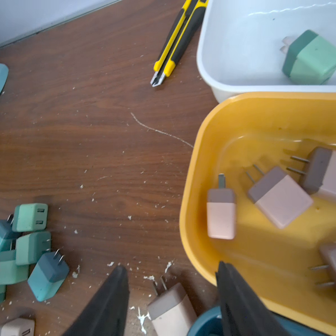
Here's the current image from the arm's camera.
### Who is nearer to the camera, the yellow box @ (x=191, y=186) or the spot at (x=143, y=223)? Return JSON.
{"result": "yellow box @ (x=191, y=186)"}

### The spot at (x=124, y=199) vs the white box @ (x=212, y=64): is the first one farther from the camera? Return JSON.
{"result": true}

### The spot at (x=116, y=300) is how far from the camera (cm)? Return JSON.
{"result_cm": 7.9}

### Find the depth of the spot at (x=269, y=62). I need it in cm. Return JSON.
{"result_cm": 25.7}

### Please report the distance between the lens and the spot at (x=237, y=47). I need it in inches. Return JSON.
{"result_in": 10.9}

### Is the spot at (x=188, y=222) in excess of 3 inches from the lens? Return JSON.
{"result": true}

